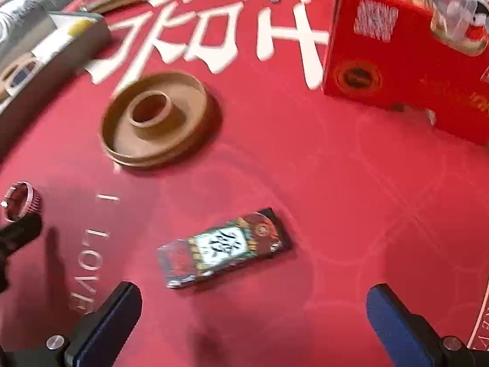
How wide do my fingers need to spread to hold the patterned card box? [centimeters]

Best guess: 2.4 centimeters.

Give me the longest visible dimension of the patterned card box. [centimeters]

It's 6.8 centimeters long.

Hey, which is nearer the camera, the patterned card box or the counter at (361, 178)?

Going with the patterned card box.

